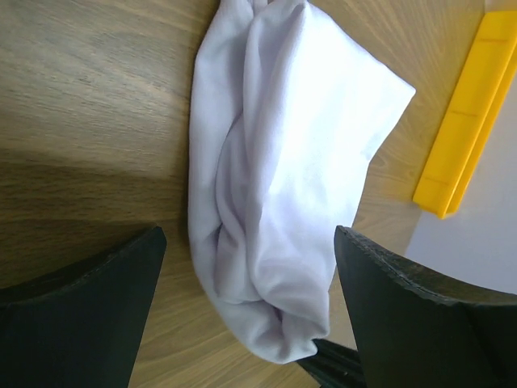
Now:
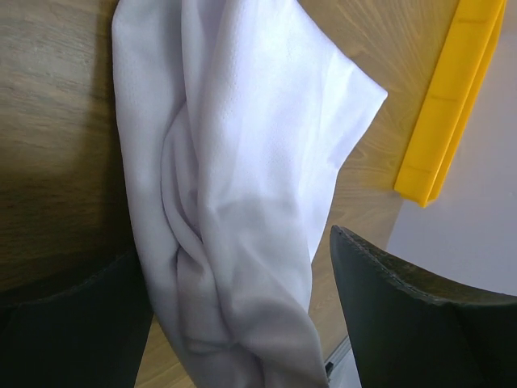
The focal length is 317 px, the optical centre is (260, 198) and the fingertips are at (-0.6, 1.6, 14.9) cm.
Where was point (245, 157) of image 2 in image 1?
[286, 158]
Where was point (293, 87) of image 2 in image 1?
[332, 96]
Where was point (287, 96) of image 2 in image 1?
[327, 103]
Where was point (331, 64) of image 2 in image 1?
[365, 71]
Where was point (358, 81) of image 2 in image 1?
[388, 81]
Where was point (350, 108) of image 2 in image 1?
[381, 106]
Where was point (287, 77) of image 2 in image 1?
[327, 88]
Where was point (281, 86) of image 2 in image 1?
[322, 96]
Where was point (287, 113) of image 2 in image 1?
[325, 116]
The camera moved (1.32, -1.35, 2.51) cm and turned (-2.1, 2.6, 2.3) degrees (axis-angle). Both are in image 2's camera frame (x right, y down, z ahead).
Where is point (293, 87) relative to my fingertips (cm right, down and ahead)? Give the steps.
Same point in image 1: (332, 96)
Lens distortion: small
Corrected for the turn = (332, 96) rotated by (2.1, -2.6, -2.3) degrees = (313, 81)
Disparity in x = 313 − 293 = 20 px
Pixels from centre = 313 − 260 = 53 px
Depth = (focal length × move right − pixels from centre × move ahead) ÷ disparity = (317 × 1.32 − 53 × 2.51) ÷ 20 = (418.44 − 133.03) ÷ 20 = 285.41 ÷ 20 = 14.3 cm
Right of the camera = (x − centre x) × depth ÷ focal length = (293 − 260) × 14.3 ÷ 317 = 1.5 cm
Down from the camera = (y − centre y) × depth ÷ focal length = (87 − 198) × 14.3 ÷ 317 = -5.0 cm
From the fingertips = (right, down, depth) − fingertips = (1.5, -5.0, 14.3) − (-0.6, 1.6, 14.9) = (2.1, -6.6, -0.6) cm
Is that point where the fingertips would close? no
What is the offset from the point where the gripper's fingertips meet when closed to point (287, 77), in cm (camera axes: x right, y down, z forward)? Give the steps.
Same point in image 1: (327, 88)
Lens distortion: small
Corrected for the turn = (327, 88) rotated by (2.1, -2.6, -2.3) degrees = (308, 73)
Disparity in x = 308 − 287 = 21 px
Pixels from centre = 308 − 260 = 48 px
Depth = (focal length × move right − pixels from centre × move ahead) ÷ disparity = (317 × 1.32 − 48 × 2.51) ÷ 21 = (418.44 − 120.48) ÷ 21 = 297.96 ÷ 21 = 14.2 cm
Right of the camera = (x − centre x) × depth ÷ focal length = (287 − 260) × 14.2 ÷ 317 = 1.2 cm
Down from the camera = (y − centre y) × depth ÷ focal length = (77 − 198) × 14.2 ÷ 317 = -5.4 cm
From the fingertips = (right, down, depth) − fingertips = (1.2, -5.4, 14.2) − (-0.6, 1.6, 14.9) = (1.8, -7.0, -0.7) cm
Is that point where the fingertips would close? no
